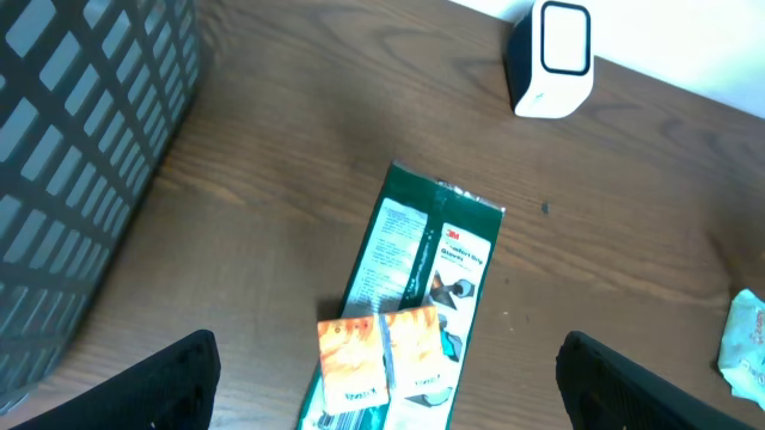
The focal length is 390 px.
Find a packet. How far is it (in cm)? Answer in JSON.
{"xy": [742, 348], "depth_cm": 46.6}
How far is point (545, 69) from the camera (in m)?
0.452
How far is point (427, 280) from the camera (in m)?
0.399
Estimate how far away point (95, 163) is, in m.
0.244
